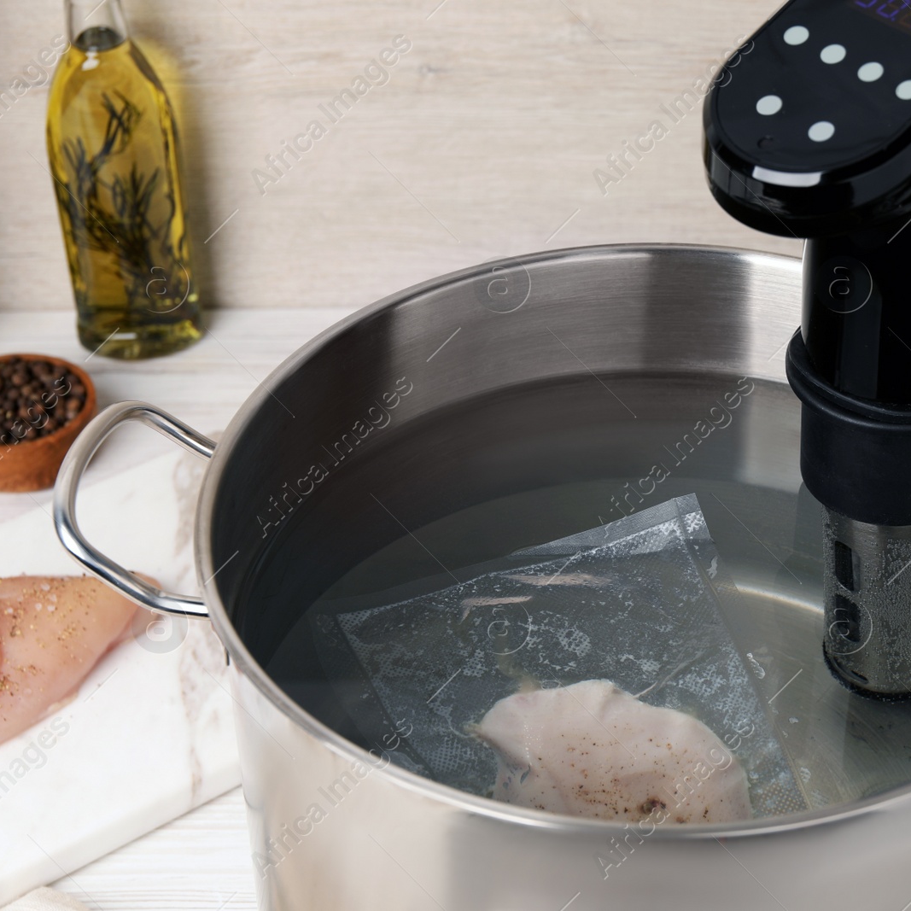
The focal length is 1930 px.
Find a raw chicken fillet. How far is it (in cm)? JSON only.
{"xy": [610, 757], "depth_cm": 69.0}
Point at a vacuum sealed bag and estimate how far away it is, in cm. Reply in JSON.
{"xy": [576, 671], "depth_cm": 73.9}
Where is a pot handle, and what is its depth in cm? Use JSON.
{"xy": [72, 489], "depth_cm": 64.8}
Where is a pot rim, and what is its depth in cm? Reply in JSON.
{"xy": [583, 824], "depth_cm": 53.0}
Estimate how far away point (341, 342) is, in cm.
72.9
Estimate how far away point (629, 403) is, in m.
0.82
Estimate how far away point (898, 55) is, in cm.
56.4
